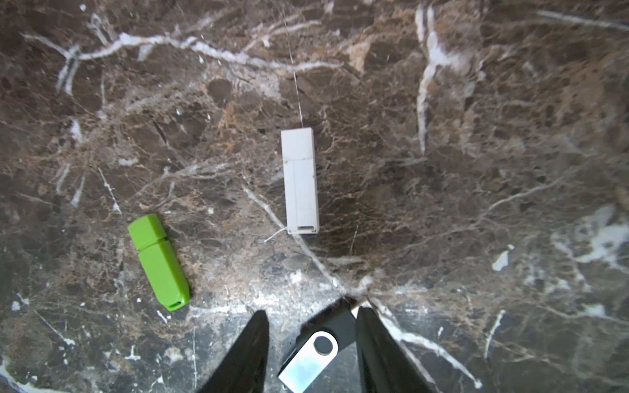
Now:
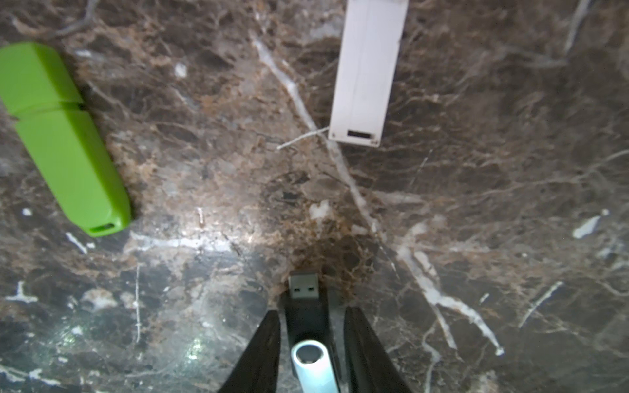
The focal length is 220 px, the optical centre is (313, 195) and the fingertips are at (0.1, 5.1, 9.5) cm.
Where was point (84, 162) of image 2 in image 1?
[166, 268]
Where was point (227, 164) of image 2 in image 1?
[238, 256]
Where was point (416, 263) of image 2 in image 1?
[373, 307]
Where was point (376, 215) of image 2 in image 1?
[334, 275]
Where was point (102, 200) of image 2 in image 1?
[174, 287]
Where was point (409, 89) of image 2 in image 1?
[332, 194]
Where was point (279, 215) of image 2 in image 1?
[272, 283]
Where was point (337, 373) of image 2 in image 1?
out of view
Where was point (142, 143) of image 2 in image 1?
[194, 251]
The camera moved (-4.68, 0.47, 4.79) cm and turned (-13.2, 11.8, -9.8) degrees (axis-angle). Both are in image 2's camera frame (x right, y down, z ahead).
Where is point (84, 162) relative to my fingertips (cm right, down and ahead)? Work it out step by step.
In image 1: (166, 268)
Lens distortion: small, but non-square pixels can throw off triangulation
Estimated depth ≈ 7.5 cm
Right of the camera = (x - centre x) · depth / focal length = (84 - 313) · 7.5 / 220 = -7.8 cm
Down from the camera = (y - centre y) · depth / focal length = (162 - 195) · 7.5 / 220 = -1.1 cm
Offset = (right, down, depth) - fingertips = (-7.8, -1.1, 7.5) - (0.1, 5.1, 9.5) = (-7.9, -6.2, -2.0) cm
Between the fingers? no
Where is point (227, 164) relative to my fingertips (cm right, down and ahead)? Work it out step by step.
In image 1: (238, 256)
Lens distortion: small
Without the rotation = (238, 256) rotated by (13.2, -11.8, 9.8) degrees = (180, 189)
Shift in x = 180 - 227 = -47 px
Pixels from centre = 180 - 313 = -133 px
Depth = (focal length · move right - pixels from centre · move ahead) / shift = (220 · (-4.68) - (-133) · 4.79) / (-47) = (-1029.6 - (-637.07)) / (-47) = -392.53 / (-47) = 8.4 cm
Right of the camera = (x - centre x) · depth / focal length = (227 - 313) · 8.4 / 220 = -3.3 cm
Down from the camera = (y - centre y) · depth / focal length = (164 - 195) · 8.4 / 220 = -1.2 cm
Offset = (right, down, depth) - fingertips = (-3.3, -1.2, 8.4) - (0.1, 5.1, 9.5) = (-3.4, -6.3, -1.1) cm
Between the fingers? no
